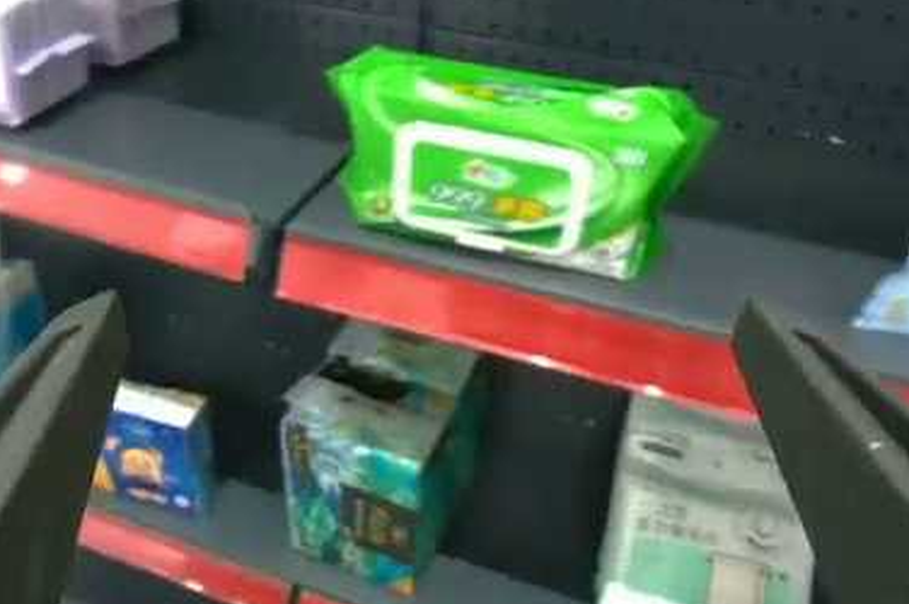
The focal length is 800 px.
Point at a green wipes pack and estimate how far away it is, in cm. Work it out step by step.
Position in the image: (513, 163)
Edges: (353, 142), (672, 188)
Apparent span = √((672 - 353)² + (188 - 142)²) = 322 px
Real span ≈ 18.6 cm
Distance = focal length × real span / apparent span = 800 × 18.6 / 322 = 46.2 cm
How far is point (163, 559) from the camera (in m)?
0.774
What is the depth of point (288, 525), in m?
0.798
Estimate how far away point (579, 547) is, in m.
0.802
